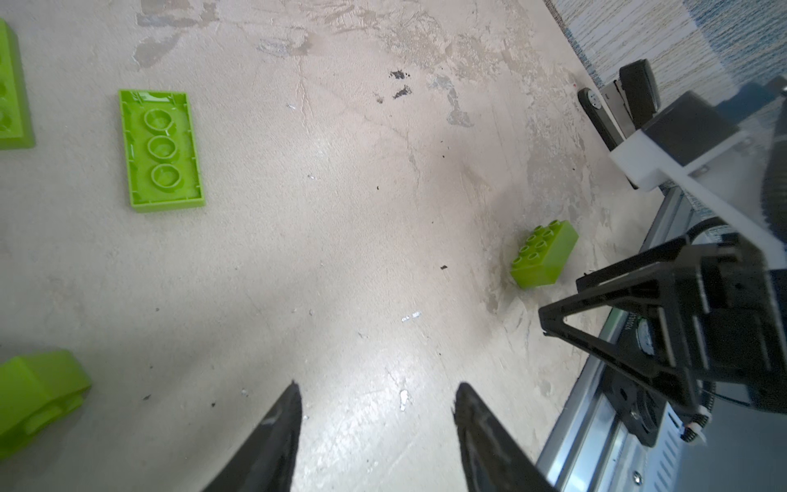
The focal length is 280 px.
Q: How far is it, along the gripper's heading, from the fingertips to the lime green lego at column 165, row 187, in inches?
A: Approx. 3.2 in.
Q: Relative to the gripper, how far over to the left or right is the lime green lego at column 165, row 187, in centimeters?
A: 11.1 cm to the left, more or less.
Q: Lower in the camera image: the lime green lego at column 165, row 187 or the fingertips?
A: The fingertips are lower in the camera image.
